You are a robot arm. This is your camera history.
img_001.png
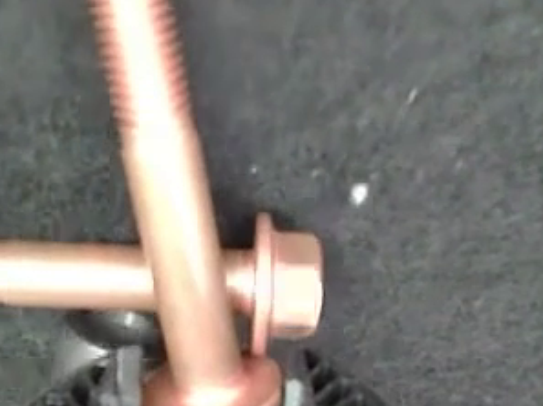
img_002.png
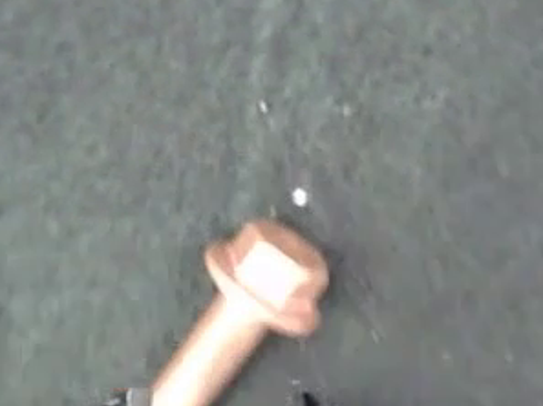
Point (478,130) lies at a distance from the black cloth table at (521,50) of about 14 mm.
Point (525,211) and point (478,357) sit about 29 mm from each other.
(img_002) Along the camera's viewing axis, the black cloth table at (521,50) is 134 mm out.
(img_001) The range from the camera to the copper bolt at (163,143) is 114 mm.
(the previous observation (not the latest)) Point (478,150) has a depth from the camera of 126 mm.
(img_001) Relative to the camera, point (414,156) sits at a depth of 126 mm.
